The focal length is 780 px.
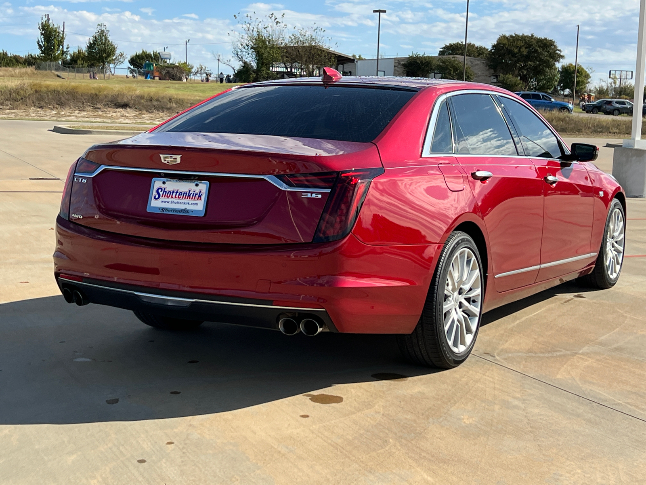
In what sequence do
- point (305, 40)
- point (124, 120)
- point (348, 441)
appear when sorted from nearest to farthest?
1. point (348, 441)
2. point (124, 120)
3. point (305, 40)

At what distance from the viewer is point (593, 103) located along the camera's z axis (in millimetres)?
68812

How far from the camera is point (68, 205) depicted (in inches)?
157

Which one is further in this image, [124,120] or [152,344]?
[124,120]

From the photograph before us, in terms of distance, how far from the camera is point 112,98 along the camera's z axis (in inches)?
1702

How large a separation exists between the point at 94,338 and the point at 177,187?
4.85 feet

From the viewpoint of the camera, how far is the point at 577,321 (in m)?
5.36

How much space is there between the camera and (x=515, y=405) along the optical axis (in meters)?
3.66

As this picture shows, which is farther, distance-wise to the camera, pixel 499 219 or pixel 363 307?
pixel 499 219

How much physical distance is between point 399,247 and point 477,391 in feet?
2.78

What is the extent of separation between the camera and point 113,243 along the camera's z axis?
146 inches

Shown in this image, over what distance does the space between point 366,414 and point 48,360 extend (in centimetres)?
178

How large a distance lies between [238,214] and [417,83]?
63.3 inches

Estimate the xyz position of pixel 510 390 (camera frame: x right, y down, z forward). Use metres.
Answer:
(0.93, 0.74, 3.87)

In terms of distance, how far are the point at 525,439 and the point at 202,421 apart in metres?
1.37

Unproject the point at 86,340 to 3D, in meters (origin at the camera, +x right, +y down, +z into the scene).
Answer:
(-1.38, 0.57, 4.55)

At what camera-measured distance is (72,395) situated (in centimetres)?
363

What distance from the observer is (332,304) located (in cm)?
345

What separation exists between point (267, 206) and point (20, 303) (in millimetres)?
2690

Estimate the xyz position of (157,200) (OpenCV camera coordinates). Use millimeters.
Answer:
(-770, -196, 3619)

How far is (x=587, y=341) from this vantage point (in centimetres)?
483

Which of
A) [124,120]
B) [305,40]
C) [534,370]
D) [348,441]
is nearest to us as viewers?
[348,441]

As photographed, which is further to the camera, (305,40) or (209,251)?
(305,40)
